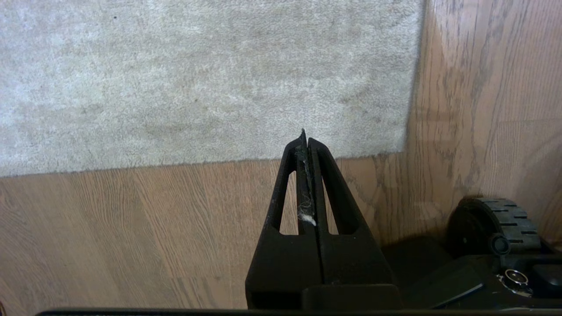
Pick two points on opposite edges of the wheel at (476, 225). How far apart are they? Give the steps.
Real size ≈ 13.9 cm
Edges: (447, 228), (531, 222)
Size in the image = √((531 - 447)² + (228 - 222)²) = 84 px
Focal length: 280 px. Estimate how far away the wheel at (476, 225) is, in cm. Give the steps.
Depth = focal length × real size / size in the image = 280 × 13.9 / 84 = 46.3 cm
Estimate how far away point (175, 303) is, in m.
0.683
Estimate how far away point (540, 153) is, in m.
0.485
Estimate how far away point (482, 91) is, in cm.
44.2
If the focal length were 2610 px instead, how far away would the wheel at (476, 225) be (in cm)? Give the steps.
Depth = focal length × real size / size in the image = 2610 × 13.9 / 84 = 431.9 cm
